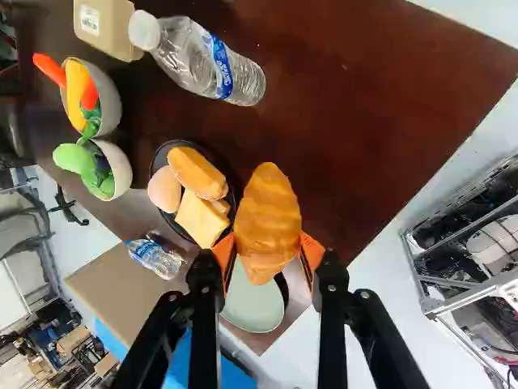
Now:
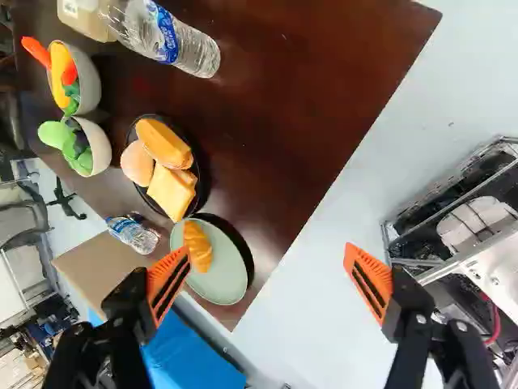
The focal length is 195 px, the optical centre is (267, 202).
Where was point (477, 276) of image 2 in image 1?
[515, 300]
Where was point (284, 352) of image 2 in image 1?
[295, 357]
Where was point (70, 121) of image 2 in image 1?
[88, 144]
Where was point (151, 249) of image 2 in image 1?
[175, 273]
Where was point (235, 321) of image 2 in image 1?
[265, 346]
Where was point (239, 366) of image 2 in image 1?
[249, 371]
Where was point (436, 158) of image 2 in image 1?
[457, 168]
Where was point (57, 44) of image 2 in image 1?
[73, 62]
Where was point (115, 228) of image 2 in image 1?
[136, 252]
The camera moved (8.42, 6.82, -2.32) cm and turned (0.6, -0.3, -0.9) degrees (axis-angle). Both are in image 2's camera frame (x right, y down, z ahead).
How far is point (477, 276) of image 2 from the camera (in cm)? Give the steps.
Same point in image 1: (515, 300)
Lens distortion: too large to triangulate
Depth ≈ 44.0 cm
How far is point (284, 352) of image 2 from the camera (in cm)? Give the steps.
Same point in image 1: (295, 357)
Lens distortion: small
With the camera's turn undone = (295, 357) rotated by (-0.6, 0.3, 0.9) degrees = (294, 361)
Disparity in x = 294 - 284 = 10 px
Pixels from centre = 294 - 267 = 27 px
Depth = (focal length * move right - pixels from centre * move ahead) / disparity = (195 * 8.42 - 27 * (-2.32)) / 10 = (1641.9 - (-62.64)) / 10 = 1704.54 / 10 = 170.5 cm
